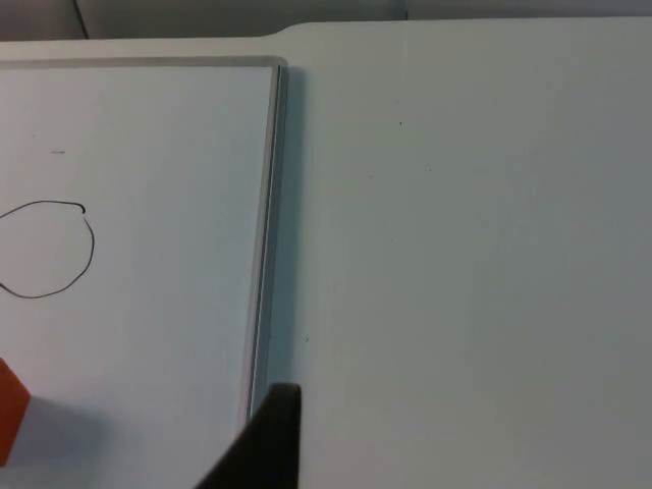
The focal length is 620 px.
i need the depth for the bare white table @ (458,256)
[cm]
49.3 cm
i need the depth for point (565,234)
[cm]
50.4 cm
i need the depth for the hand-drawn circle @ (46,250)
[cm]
49.8 cm
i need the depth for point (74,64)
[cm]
67.3 cm
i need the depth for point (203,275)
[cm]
48.0 cm
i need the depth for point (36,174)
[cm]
55.7 cm
